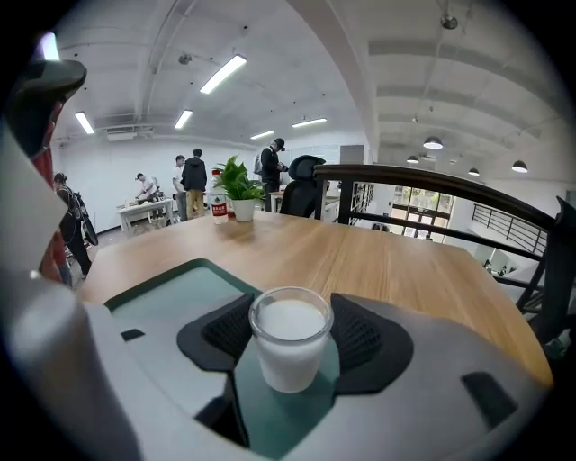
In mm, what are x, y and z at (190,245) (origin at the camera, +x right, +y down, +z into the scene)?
(-334, 53, 389)

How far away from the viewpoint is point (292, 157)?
6.141m

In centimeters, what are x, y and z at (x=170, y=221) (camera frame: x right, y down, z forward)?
(-233.9, -14.0, 213.3)

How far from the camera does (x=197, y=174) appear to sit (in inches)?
102.92

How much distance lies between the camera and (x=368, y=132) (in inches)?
110.43

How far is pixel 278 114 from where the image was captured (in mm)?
4791

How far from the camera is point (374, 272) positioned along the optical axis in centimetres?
27.6

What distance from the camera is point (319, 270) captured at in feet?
0.964

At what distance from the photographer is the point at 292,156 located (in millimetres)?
6125

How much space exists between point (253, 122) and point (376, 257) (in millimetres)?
7366

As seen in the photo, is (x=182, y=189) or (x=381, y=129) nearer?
(x=182, y=189)

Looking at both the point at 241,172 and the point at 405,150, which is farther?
the point at 405,150

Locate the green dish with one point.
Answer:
(170, 297)

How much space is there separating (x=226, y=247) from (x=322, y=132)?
6484mm

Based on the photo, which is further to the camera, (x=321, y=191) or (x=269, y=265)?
(x=321, y=191)

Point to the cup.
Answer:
(290,351)

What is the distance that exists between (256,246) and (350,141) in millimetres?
6165

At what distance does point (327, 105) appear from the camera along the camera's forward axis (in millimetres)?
3943

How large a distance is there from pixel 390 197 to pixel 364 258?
9073 mm
